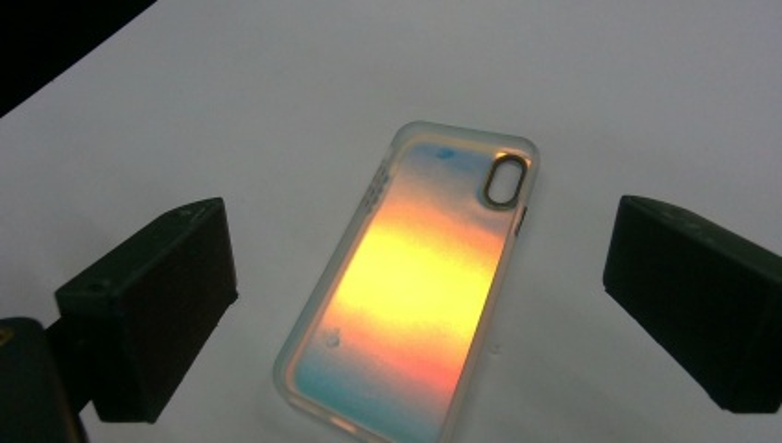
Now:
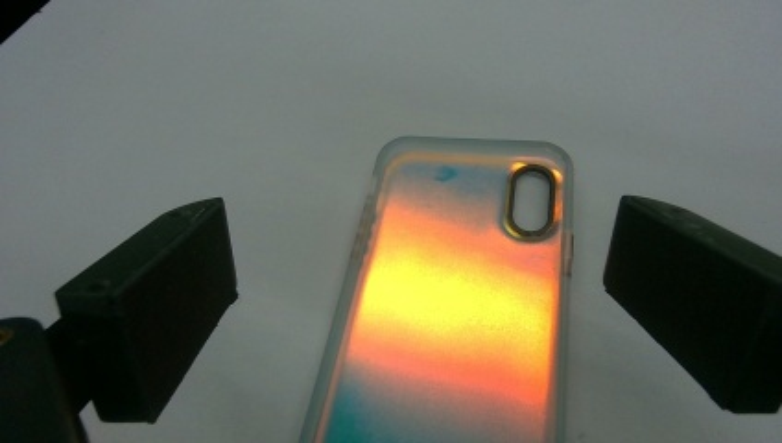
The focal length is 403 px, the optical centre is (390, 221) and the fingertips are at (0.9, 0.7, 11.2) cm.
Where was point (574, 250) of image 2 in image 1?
[525, 218]
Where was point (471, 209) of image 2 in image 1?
[459, 182]
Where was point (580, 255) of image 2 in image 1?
[530, 223]
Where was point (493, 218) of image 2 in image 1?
[473, 190]
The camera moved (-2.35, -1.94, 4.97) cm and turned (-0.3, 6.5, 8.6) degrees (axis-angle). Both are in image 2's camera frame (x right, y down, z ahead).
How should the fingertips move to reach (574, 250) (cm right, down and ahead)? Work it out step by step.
Same point in image 1: (525, 218)
Lens distortion: small
With the camera's turn undone = (525, 218) rotated by (0.3, -6.5, -8.6) degrees = (474, 200)
Parallax in x = 474 - 574 = -100 px
Pixels from centre = 474 - 390 = 84 px
Depth = (focal length * move right - pixels from centre * move ahead) / parallax = (403 * (-2.35) - 84 * 4.97) / (-100) = (-947.05 - 417.48) / (-100) = -1364.53 / (-100) = 13.6 cm
Right of the camera = (x - centre x) * depth / focal length = (574 - 390) * 13.6 / 403 = 6.2 cm
Down from the camera = (y - centre y) * depth / focal length = (250 - 221) * 13.6 / 403 = 1.0 cm
From the fingertips = (right, down, depth) - fingertips = (6.2, 1.0, 13.6) - (0.9, 0.7, 11.2) = (5.3, 0.3, 2.4) cm
If I closed now, would that point be between the fingertips? no
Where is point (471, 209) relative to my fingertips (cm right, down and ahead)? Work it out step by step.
Same point in image 1: (459, 182)
Lens distortion: small
With the camera's turn undone = (459, 182) rotated by (0.3, -6.5, -8.6) degrees = (406, 174)
Parallax in x = 406 - 471 = -65 px
Pixels from centre = 406 - 390 = 16 px
Depth = (focal length * move right - pixels from centre * move ahead) / parallax = (403 * (-2.35) - 16 * 4.97) / (-65) = (-947.05 - 79.52) / (-65) = -1026.57 / (-65) = 15.8 cm
Right of the camera = (x - centre x) * depth / focal length = (471 - 390) * 15.8 / 403 = 3.2 cm
Down from the camera = (y - centre y) * depth / focal length = (209 - 221) * 15.8 / 403 = -0.5 cm
From the fingertips = (right, down, depth) - fingertips = (3.2, -0.5, 15.8) - (0.9, 0.7, 11.2) = (2.3, -1.2, 4.6) cm
If I closed now, would that point be between the fingertips? no
